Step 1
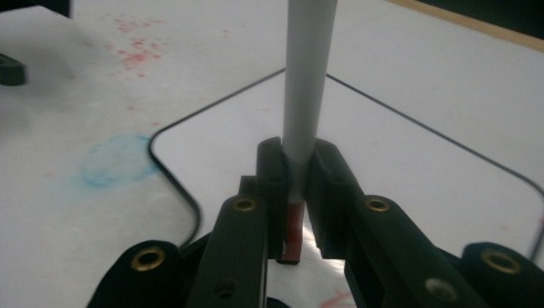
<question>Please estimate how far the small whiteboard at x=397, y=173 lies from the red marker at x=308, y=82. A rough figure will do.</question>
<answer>5 in</answer>
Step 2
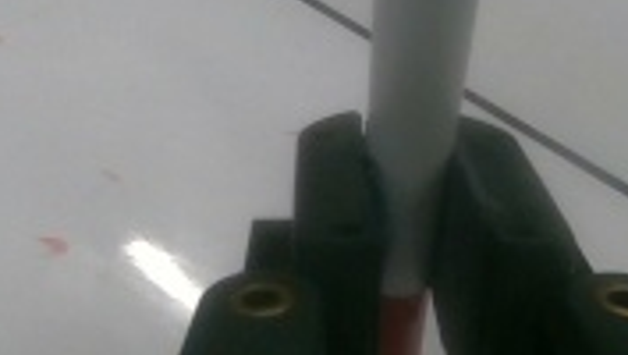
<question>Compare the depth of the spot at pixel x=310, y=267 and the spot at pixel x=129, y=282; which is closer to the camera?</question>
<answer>the spot at pixel x=310, y=267</answer>
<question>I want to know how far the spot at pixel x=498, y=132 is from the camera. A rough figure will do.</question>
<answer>4 in</answer>
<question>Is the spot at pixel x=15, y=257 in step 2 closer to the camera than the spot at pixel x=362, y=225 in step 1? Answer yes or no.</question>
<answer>no</answer>
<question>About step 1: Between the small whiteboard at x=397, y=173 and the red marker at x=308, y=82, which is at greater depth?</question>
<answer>the small whiteboard</answer>
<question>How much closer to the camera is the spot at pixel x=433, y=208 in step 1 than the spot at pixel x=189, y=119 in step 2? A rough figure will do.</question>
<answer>1 in</answer>
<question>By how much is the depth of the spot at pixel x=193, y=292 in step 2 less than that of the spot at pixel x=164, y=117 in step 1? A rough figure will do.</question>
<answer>2 in</answer>
